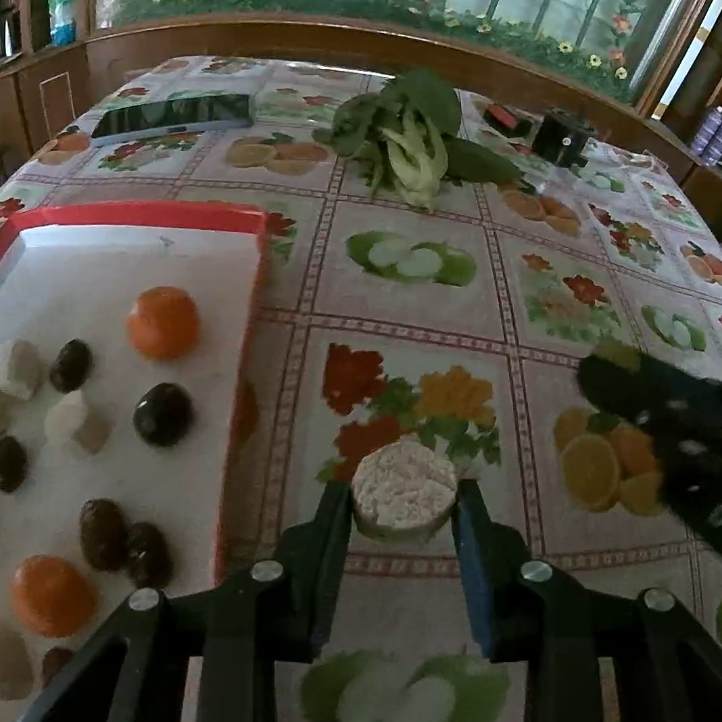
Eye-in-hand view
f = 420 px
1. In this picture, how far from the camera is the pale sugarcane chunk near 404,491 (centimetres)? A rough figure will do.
11 cm
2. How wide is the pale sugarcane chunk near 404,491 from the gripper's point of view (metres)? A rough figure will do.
0.03 m
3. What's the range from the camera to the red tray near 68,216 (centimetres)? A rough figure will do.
19 cm
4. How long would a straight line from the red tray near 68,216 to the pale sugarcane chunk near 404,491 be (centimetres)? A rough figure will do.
26 cm
